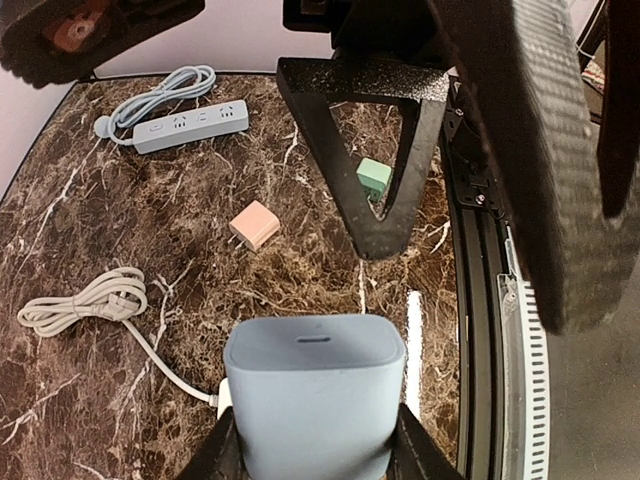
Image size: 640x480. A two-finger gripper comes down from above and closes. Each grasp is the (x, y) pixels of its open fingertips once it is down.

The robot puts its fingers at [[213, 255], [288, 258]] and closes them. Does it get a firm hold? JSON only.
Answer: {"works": false, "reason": "slips"}

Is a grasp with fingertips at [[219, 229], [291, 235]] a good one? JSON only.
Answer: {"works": true}

